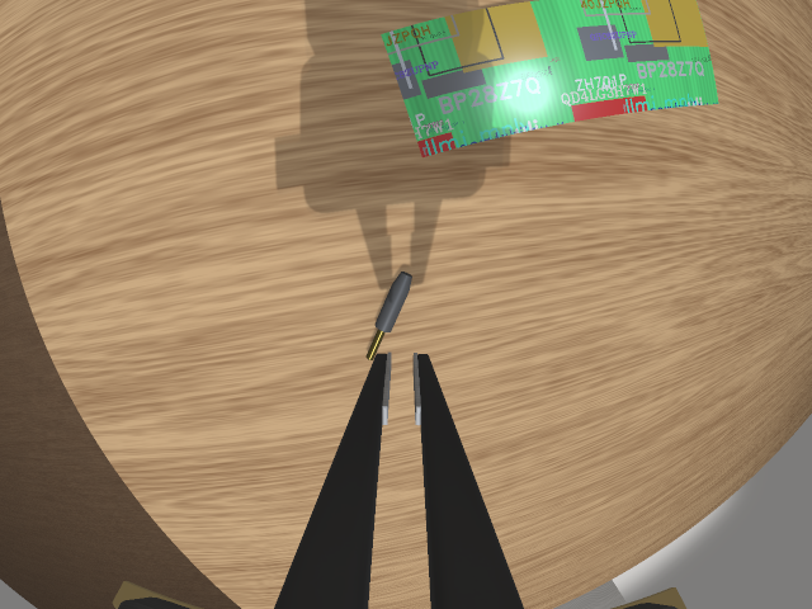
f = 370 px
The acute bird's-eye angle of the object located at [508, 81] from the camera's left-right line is 18 degrees.
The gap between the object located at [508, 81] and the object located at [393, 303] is 52 mm.
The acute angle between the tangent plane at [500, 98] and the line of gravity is 75 degrees.
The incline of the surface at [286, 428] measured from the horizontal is 0 degrees.
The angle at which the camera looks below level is 64 degrees.
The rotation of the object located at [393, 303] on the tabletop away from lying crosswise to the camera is 66 degrees.
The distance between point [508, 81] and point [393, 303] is 112 mm.
